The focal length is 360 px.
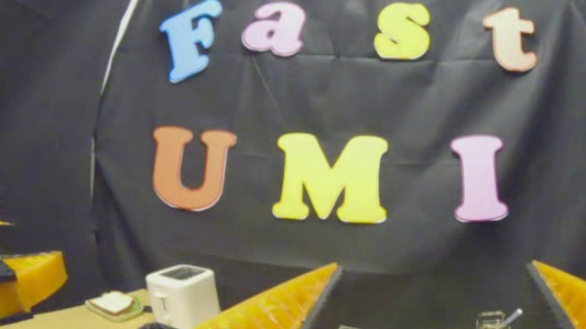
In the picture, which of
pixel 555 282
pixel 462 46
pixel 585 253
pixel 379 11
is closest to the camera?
pixel 555 282

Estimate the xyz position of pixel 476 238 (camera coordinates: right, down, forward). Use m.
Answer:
(0.531, 0.266, 0.936)

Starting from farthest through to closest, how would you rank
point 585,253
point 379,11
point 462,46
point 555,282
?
point 379,11, point 462,46, point 585,253, point 555,282

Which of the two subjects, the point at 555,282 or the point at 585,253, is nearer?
the point at 555,282

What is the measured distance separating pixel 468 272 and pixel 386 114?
63.7 centimetres

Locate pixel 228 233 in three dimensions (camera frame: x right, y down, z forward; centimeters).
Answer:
(-23.5, 26.4, 118.2)

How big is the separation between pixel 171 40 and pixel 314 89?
70.9cm

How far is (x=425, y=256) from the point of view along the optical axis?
982 mm

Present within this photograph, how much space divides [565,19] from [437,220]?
101.8cm

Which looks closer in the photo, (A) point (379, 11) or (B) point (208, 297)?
(B) point (208, 297)

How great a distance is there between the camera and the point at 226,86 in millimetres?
1283

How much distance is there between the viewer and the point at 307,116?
3.963 feet

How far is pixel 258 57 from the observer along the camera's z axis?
4.262 feet

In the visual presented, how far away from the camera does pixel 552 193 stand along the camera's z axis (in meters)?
0.858

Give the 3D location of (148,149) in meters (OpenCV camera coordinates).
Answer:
(-0.577, -0.050, 1.285)

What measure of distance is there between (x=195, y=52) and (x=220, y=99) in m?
0.276

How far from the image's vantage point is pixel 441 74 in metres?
1.085

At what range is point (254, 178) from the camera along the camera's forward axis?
3.949 ft

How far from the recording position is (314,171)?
1.161 meters

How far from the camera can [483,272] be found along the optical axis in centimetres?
91.1

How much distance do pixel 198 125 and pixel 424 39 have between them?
35.39 inches

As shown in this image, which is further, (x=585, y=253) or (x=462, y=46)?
(x=462, y=46)

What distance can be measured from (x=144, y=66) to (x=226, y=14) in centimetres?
42.8
